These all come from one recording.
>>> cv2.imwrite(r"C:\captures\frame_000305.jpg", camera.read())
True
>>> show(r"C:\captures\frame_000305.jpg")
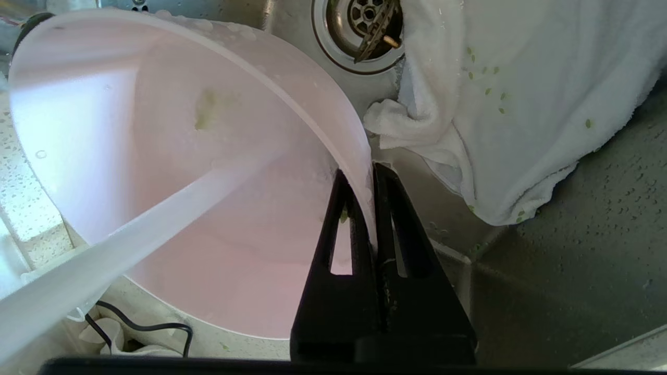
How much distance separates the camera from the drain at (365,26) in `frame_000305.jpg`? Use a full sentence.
Relative to the camera, the drain at (365,26) in `frame_000305.jpg` sits at a depth of 382 millimeters.
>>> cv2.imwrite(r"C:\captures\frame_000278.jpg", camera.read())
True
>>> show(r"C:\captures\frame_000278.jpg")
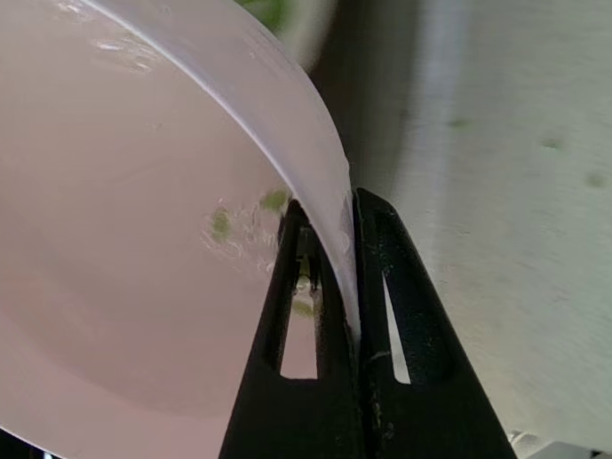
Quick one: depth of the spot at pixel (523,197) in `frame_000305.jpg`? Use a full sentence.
The photo places the spot at pixel (523,197) in `frame_000305.jpg` at a depth of 387 millimeters.
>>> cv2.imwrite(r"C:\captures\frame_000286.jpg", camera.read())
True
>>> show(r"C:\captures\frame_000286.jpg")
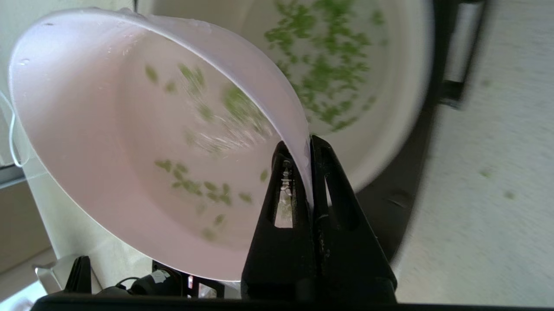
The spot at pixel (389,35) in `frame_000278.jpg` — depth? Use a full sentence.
The spot at pixel (389,35) in `frame_000278.jpg` has a depth from the camera of 350 millimeters.
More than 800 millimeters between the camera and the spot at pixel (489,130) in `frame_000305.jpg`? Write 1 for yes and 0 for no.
0
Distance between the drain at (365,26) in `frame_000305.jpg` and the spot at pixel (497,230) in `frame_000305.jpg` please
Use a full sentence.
The segment joining the drain at (365,26) in `frame_000305.jpg` and the spot at pixel (497,230) in `frame_000305.jpg` has a length of 308 millimeters.
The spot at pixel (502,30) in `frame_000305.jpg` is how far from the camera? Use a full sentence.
The spot at pixel (502,30) in `frame_000305.jpg` lies at roughly 318 millimeters from the camera.
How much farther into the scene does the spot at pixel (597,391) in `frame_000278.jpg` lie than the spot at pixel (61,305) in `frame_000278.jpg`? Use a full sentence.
With the spot at pixel (61,305) in `frame_000278.jpg` set to zero depth, the spot at pixel (597,391) in `frame_000278.jpg` sits at 204 millimeters.
